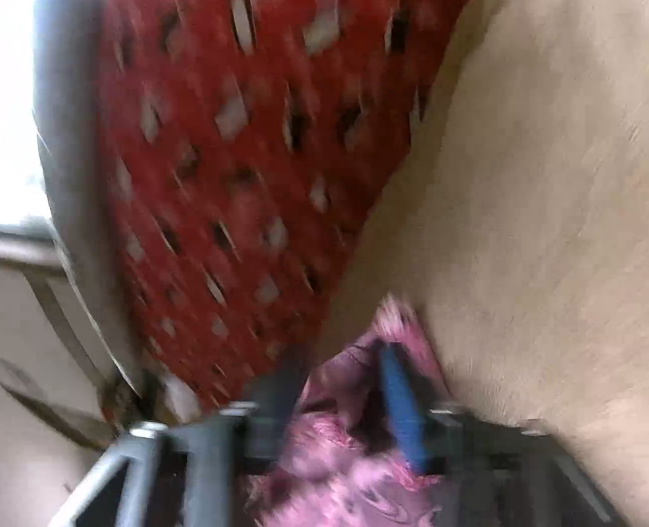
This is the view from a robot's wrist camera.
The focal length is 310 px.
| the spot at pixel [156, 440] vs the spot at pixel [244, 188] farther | the spot at pixel [244, 188] |
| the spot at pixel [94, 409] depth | 134.4 centimeters |
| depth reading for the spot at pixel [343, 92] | 21.5 centimeters |
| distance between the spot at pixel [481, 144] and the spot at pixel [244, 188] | 20.7 centimeters |
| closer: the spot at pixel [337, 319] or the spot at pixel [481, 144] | the spot at pixel [481, 144] |
